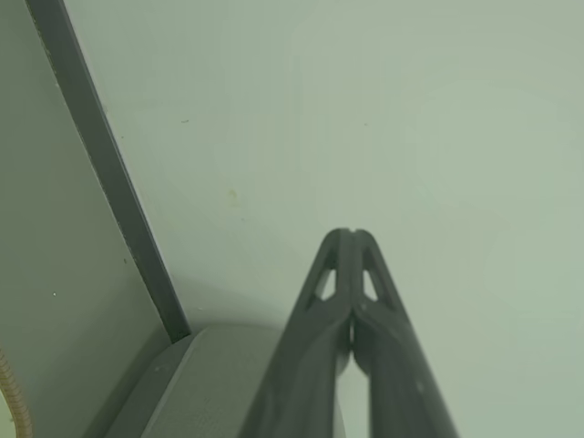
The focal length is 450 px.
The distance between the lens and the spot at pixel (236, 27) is 590 millimeters.
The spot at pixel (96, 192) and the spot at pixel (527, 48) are 662 millimeters apart.
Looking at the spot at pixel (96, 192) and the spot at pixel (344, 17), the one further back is the spot at pixel (96, 192).
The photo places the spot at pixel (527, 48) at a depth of 518 millimeters.
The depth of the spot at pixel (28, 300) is 617 millimeters.
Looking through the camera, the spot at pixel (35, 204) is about 638 millimeters away.
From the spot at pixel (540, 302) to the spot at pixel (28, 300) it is 751 millimeters.
